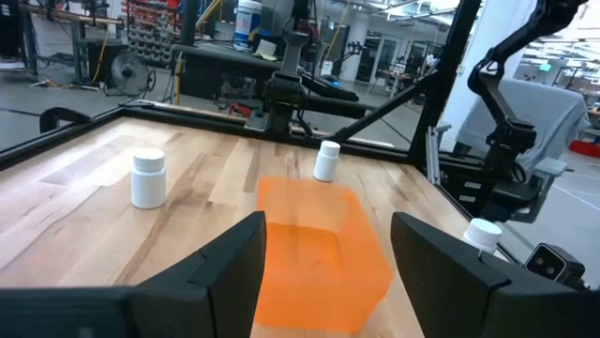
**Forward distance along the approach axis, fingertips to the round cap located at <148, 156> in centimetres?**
Looks like 25.9cm.

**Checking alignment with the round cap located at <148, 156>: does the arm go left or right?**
left

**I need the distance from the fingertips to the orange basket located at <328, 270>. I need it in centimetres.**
26.8cm from the fingertips.

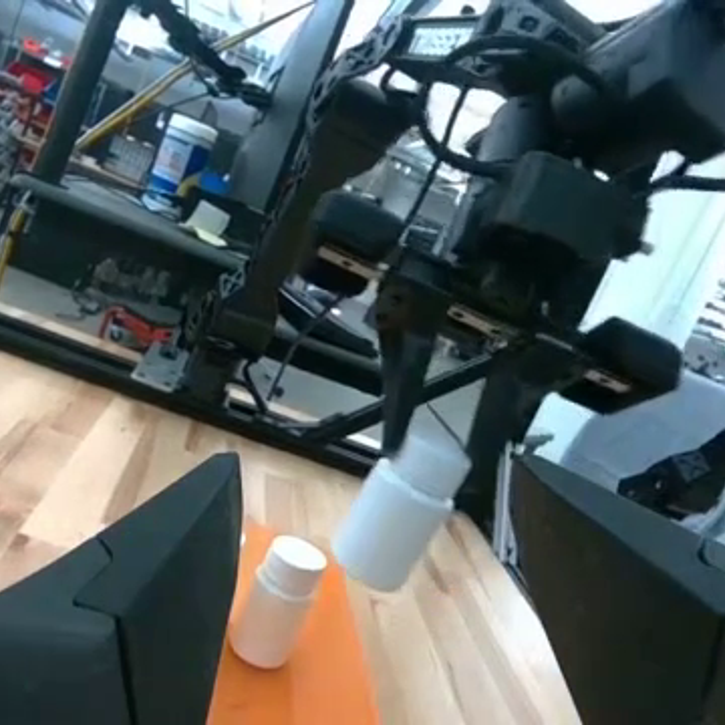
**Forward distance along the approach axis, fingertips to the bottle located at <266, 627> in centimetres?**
Looks like 22.0cm.

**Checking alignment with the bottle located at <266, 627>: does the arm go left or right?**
left

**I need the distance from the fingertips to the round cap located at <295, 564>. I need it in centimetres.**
30.1cm from the fingertips.

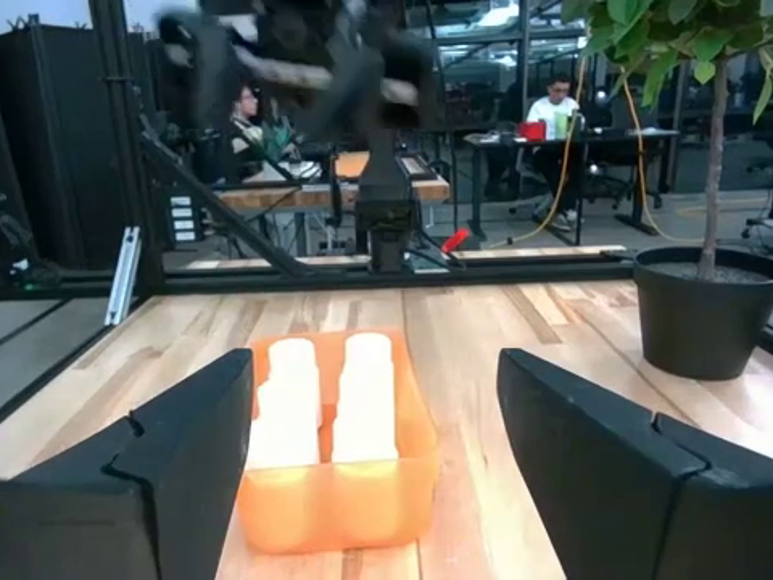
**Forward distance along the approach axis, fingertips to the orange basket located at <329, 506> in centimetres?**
Looks like 12.7cm.

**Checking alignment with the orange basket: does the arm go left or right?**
left

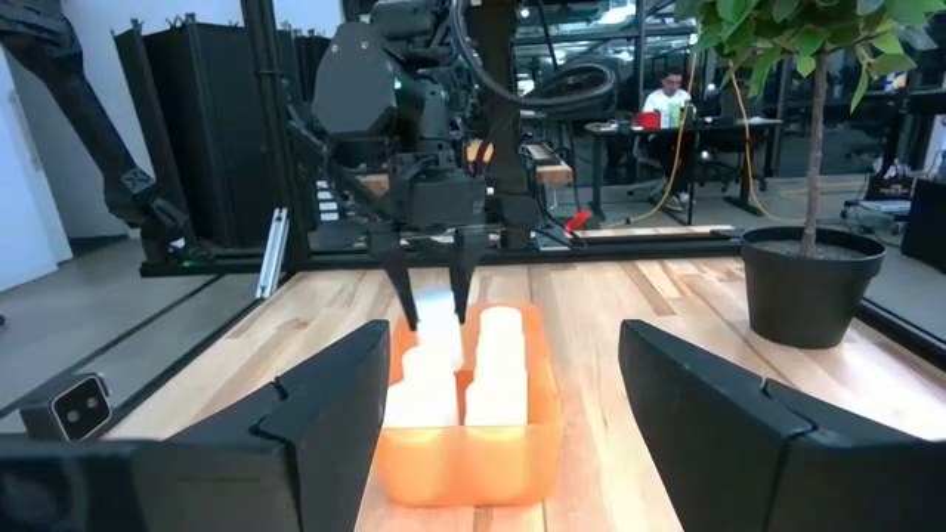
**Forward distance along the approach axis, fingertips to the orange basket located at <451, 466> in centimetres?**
Looks like 12.7cm.

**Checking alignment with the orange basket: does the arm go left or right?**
left

